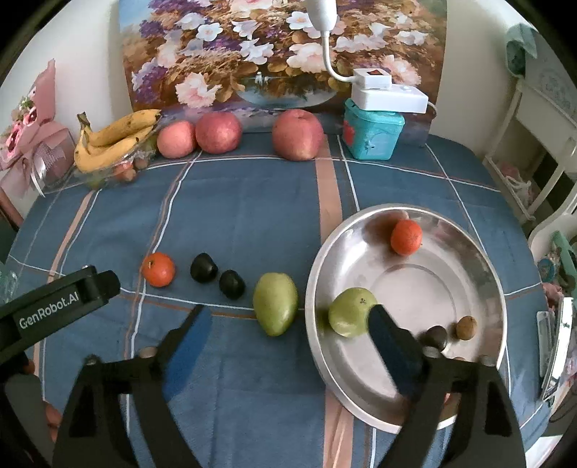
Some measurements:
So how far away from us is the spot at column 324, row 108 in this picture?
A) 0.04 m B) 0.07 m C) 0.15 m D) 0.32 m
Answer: D
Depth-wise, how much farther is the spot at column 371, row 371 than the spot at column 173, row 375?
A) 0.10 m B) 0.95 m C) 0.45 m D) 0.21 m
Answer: A
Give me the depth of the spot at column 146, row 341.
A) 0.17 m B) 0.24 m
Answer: A
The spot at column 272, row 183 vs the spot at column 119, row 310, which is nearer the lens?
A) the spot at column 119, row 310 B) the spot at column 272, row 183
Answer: A
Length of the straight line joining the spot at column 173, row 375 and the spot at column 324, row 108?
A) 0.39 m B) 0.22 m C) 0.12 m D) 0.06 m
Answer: A
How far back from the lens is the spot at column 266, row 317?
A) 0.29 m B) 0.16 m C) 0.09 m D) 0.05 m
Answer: B
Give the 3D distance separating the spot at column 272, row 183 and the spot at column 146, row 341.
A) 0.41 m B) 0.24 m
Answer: B
